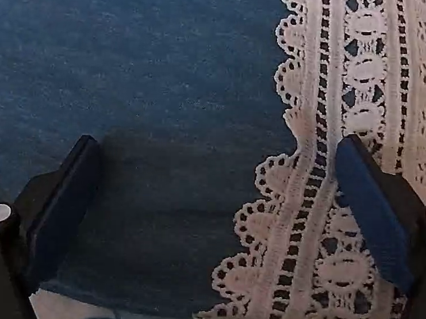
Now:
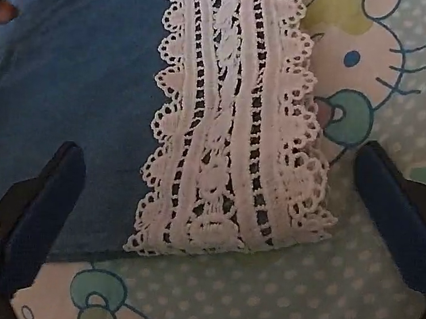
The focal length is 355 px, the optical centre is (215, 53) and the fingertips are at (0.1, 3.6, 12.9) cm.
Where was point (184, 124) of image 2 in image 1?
[299, 191]
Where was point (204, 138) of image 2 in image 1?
[325, 217]
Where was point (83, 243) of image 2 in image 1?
[123, 292]
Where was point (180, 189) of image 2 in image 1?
[297, 268]
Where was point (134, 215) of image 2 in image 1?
[212, 274]
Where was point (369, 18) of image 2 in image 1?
out of view
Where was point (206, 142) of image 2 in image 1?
[328, 225]
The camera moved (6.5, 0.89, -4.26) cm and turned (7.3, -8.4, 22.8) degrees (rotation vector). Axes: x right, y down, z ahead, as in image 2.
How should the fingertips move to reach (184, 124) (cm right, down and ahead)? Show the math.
Match in image 1: (299, 191)
Lens distortion: significant, but it mostly cancels in the depth
With the camera's turn undone = (299, 191) rotated by (-7.3, 8.4, -22.8) degrees = (425, 195)
Disparity in x = 425 - 184 = 241 px
Pixels from centre = 425 - 215 = 210 px
Depth = (focal length * move right - pixels from centre * move ahead) / disparity = (355 * 6.5 - 210 * (-4.26)) / 241 = (2307.5 - (-894.6)) / 241 = 3202.1 / 241 = 13.3 cm
Right of the camera = (x - centre x) * depth / focal length = (184 - 215) * 13.3 / 355 = -1.2 cm
Down from the camera = (y - centre y) * depth / focal length = (124 - 53) * 13.3 / 355 = 2.7 cm
Offset = (right, down, depth) - fingertips = (-1.2, 2.7, 13.3) - (0.1, 3.6, 12.9) = (-1.3, -0.9, 0.4) cm
Would closing now pinch that exact spot? maybe
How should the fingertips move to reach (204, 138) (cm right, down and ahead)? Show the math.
Match in image 1: (325, 217)
Lens distortion: significant, but it mostly cancels in the depth
With the camera's turn undone = (325, 217) rotated by (-7.3, 8.4, -22.8) degrees = (468, 213)
Disparity in x = 468 - 204 = 264 px
Pixels from centre = 468 - 215 = 253 px
Depth = (focal length * move right - pixels from centre * move ahead) / disparity = (355 * 6.5 - 253 * (-4.26)) / 264 = (2307.5 - (-1077.78)) / 264 = 3385.28 / 264 = 12.8 cm
Right of the camera = (x - centre x) * depth / focal length = (204 - 215) * 12.8 / 355 = -0.4 cm
Down from the camera = (y - centre y) * depth / focal length = (138 - 53) * 12.8 / 355 = 3.1 cm
Offset = (right, down, depth) - fingertips = (-0.4, 3.1, 12.8) - (0.1, 3.6, 12.9) = (-0.5, -0.5, -0.1) cm
Would closing now pinch that exact spot? yes
